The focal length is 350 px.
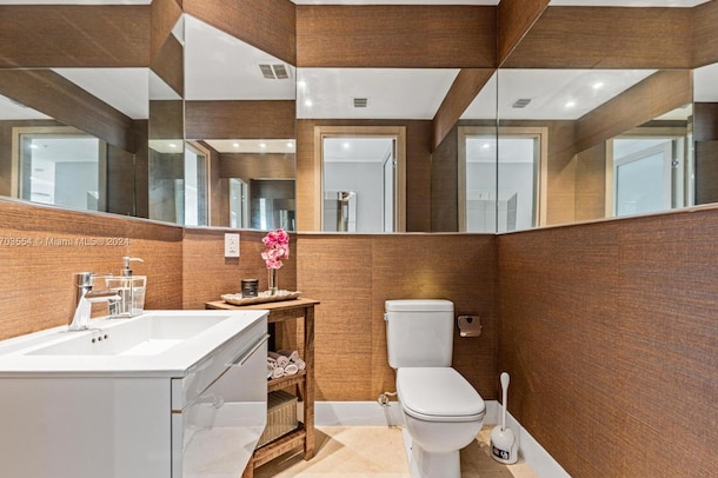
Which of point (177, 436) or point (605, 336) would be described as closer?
point (177, 436)

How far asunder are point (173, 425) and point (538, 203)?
1.81m

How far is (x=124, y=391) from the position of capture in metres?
0.69

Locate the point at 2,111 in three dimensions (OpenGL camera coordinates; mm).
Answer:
(-910, 326, -883)

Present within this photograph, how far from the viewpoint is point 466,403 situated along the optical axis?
4.84ft

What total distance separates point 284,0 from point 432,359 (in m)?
2.30

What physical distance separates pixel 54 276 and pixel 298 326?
128 centimetres

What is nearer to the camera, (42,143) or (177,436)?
(177,436)

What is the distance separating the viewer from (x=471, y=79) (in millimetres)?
2216

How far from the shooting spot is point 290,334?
2089mm

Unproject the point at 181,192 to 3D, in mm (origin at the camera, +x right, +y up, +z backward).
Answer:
(-848, 221, -1658)

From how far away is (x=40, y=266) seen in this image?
1005 millimetres

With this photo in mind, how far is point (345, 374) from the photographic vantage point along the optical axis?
7.10 feet

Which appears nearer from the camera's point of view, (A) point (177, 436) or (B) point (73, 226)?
(A) point (177, 436)

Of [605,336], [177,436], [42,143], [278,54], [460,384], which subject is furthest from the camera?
[278,54]

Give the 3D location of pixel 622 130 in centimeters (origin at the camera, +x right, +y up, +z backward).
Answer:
(94, 39, -126)

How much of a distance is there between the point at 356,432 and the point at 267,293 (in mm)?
1020

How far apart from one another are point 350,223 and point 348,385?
1016mm

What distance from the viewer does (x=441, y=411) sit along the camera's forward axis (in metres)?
1.42

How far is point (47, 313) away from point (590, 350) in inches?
73.5

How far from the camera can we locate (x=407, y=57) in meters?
2.18

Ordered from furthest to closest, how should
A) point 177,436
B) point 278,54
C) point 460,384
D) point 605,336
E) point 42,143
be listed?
point 278,54, point 460,384, point 605,336, point 42,143, point 177,436

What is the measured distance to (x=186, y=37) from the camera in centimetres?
169
